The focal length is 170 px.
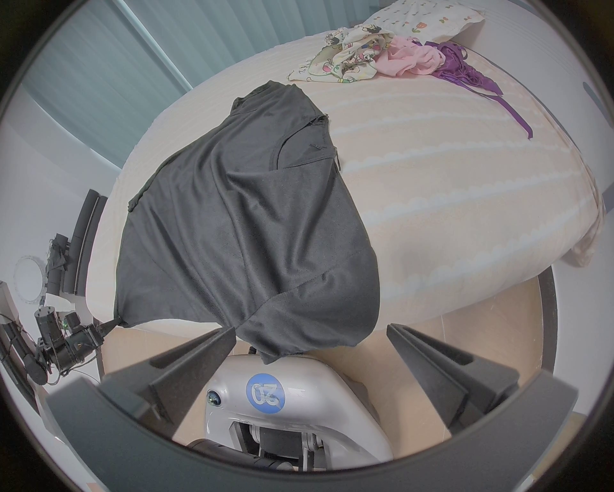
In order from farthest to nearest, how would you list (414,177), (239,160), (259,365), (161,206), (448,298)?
(259,365) → (161,206) → (239,160) → (414,177) → (448,298)

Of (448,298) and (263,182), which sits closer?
(448,298)

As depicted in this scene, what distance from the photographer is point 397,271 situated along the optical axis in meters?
0.147

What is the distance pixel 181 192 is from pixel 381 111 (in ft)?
1.277

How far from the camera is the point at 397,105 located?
0.209 m

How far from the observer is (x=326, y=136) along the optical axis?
21.6 centimetres

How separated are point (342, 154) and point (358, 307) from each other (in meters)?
0.188

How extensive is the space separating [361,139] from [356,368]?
0.630 m

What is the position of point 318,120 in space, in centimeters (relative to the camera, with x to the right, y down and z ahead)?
(1.8, -20.3, 23.0)

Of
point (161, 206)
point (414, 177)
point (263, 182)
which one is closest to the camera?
point (414, 177)

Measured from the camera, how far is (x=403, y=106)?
206mm

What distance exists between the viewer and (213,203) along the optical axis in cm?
22.7

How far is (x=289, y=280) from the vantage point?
0.539 feet

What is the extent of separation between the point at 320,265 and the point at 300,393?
31.2cm

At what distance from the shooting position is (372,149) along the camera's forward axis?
0.194m

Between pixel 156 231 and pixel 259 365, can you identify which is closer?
pixel 156 231

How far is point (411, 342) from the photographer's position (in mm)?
66

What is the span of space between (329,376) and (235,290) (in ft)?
0.994

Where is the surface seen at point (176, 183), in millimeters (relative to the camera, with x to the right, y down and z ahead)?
(-280, -134, 286)

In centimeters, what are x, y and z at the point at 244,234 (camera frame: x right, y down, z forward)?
(-7.4, -1.3, 19.0)

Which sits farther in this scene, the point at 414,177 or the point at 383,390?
the point at 383,390

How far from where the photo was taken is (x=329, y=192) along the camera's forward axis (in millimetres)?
184

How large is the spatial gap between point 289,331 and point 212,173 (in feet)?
0.911
